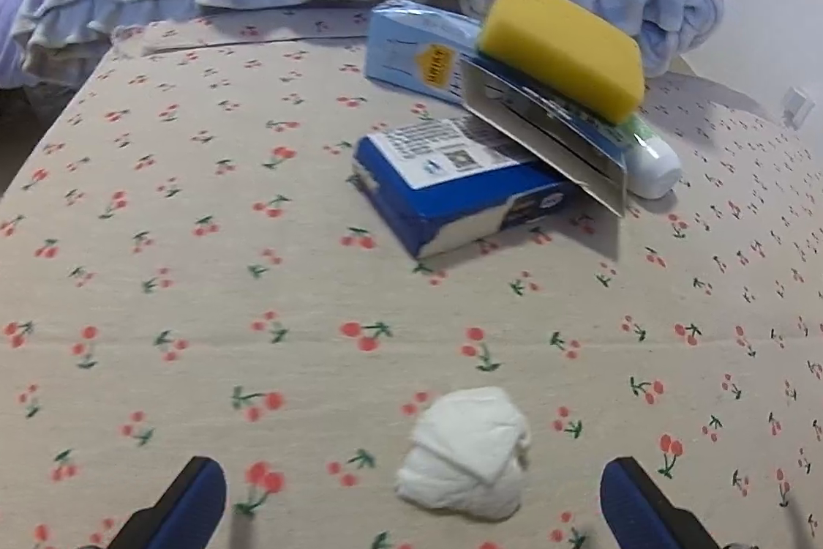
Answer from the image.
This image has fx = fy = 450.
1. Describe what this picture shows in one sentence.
A gripper's two dark fingers reach toward a crumpled white tissue on a cherry-patterned cloth, with a pile of boxes, a yellow sponge and a white-capped container farther back.
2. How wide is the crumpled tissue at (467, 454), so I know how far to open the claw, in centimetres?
3.4
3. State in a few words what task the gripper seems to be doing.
Picking up a crumpled white tissue
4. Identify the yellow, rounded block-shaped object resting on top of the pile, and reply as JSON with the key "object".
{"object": "sponge"}
